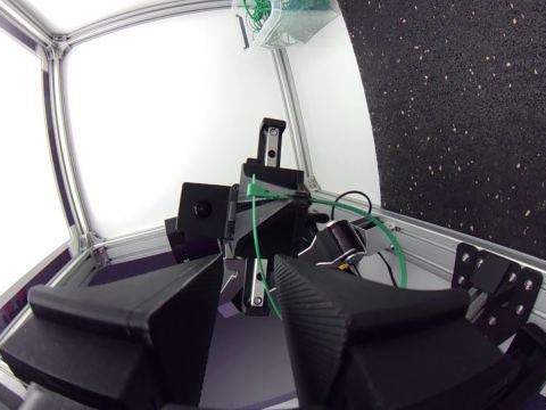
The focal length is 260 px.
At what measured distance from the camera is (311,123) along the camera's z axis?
754 mm

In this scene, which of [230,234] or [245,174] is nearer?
[245,174]

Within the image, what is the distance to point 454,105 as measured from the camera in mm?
284

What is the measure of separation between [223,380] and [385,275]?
115.8 cm

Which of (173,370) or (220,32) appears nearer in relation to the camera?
(173,370)

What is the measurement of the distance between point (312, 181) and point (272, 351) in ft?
3.679

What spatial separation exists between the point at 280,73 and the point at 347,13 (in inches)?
14.97

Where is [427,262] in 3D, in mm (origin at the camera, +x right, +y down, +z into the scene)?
(278, 105, 398)

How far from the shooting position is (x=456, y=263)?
317 mm

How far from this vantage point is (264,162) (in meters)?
0.213

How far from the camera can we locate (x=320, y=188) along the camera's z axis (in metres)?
0.815

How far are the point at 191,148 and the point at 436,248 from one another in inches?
27.20

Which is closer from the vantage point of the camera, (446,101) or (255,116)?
(446,101)

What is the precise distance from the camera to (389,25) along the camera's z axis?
0.329m

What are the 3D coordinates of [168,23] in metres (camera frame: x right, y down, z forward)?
(-0.330, -0.592, 0.641)

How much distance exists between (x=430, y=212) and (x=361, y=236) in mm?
147

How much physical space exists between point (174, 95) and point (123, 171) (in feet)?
0.933

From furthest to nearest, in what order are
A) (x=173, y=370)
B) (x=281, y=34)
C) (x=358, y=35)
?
(x=281, y=34) → (x=358, y=35) → (x=173, y=370)

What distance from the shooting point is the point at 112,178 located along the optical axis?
0.684m

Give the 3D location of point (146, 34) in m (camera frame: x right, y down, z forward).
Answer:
(-0.400, -0.548, 0.627)

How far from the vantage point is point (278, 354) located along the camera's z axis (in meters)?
1.364

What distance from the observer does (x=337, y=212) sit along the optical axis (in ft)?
2.217

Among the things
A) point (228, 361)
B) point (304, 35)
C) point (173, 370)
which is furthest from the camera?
point (228, 361)
